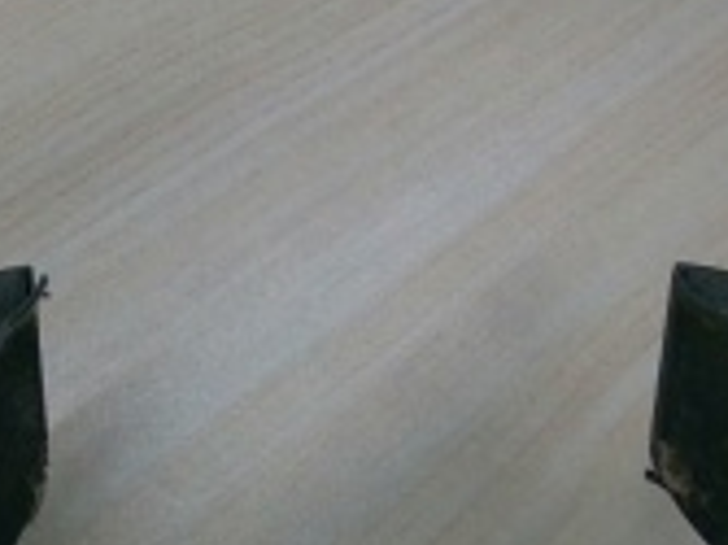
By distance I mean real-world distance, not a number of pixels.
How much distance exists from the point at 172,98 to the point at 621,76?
0.236 ft

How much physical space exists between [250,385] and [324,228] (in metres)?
0.026

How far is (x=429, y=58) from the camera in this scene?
15.1 centimetres

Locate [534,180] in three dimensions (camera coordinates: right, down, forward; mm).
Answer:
(25, -14, 144)

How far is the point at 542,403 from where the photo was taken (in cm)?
12.8

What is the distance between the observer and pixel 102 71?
14.0 cm

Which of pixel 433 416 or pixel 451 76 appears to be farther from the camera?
pixel 451 76

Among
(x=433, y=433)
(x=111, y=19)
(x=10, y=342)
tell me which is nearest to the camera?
(x=10, y=342)

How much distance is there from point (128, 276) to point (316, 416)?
3.1 cm

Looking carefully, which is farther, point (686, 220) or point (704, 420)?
point (686, 220)

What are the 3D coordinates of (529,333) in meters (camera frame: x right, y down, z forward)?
(0.022, 0.008, 0.132)

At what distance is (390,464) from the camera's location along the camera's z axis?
120 millimetres

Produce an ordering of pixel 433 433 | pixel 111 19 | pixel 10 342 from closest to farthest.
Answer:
pixel 10 342
pixel 433 433
pixel 111 19

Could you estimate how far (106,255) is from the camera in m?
0.126

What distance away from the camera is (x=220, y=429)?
4.67 inches

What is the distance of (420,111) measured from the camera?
0.146 m

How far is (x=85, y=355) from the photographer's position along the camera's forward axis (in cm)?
12.0

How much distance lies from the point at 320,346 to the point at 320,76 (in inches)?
1.76

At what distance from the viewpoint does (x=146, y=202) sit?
131 mm

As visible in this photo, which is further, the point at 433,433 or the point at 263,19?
the point at 263,19

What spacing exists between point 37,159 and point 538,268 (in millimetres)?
73

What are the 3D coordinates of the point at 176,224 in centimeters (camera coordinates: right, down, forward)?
(-2.6, -0.7, 13.1)

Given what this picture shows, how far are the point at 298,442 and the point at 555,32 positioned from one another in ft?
0.269
